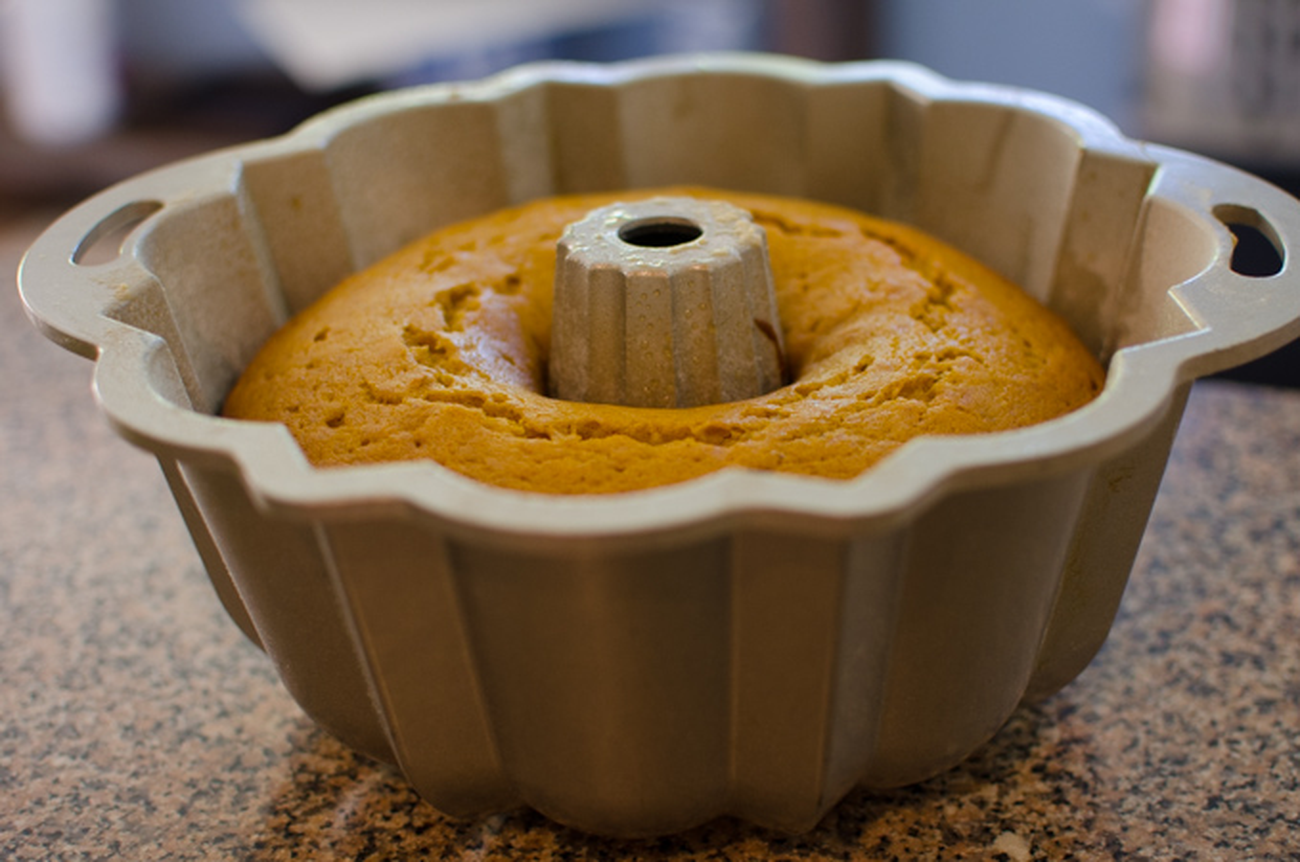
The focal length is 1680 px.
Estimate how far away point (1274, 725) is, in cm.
41.1
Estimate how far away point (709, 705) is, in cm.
34.9
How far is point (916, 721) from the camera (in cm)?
36.7
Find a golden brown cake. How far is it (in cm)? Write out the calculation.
Pixel: (493, 351)
Endpoints: (240, 382), (1082, 351)
Apparent size = √((1082 - 240)² + (382 - 351)²) = 843 px
True size ≈ 21.0 cm
Depth = focal length · true size / apparent size = 1680 · 21.0 / 843 = 41.9 cm
